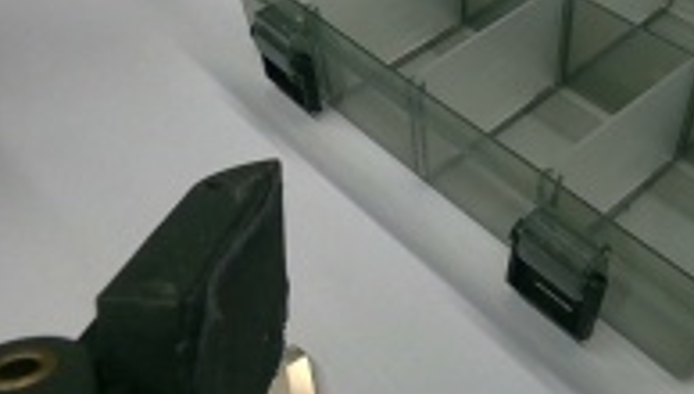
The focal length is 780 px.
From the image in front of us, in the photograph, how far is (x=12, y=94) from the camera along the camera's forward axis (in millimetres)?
291

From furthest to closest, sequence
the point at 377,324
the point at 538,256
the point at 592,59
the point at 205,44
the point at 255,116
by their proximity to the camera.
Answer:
the point at 205,44, the point at 255,116, the point at 592,59, the point at 377,324, the point at 538,256

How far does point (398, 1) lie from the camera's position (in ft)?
0.854

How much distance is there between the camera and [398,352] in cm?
20.4

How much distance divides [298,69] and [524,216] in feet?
0.311

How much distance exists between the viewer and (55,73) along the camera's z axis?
0.297m

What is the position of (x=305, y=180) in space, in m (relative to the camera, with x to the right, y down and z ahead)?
(-0.012, -0.005, 0.247)

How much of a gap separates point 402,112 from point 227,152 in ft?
0.216

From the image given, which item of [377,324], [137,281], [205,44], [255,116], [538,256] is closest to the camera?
[137,281]

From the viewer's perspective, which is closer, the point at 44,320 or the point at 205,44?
the point at 44,320

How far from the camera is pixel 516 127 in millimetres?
250

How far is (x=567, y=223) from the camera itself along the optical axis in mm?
179

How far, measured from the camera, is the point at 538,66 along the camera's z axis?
245mm

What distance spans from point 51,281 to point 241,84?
0.303 feet

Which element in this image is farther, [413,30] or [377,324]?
[413,30]

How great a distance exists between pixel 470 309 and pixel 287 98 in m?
0.106

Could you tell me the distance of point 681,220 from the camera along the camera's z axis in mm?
218

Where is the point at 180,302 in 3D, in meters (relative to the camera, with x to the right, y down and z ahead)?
(-0.014, 0.009, 0.069)

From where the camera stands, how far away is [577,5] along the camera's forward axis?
0.752 ft

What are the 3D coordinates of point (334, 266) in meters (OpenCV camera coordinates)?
(-0.003, 0.020, 0.225)

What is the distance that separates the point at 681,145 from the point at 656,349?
0.071m

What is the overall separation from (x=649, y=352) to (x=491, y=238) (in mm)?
55
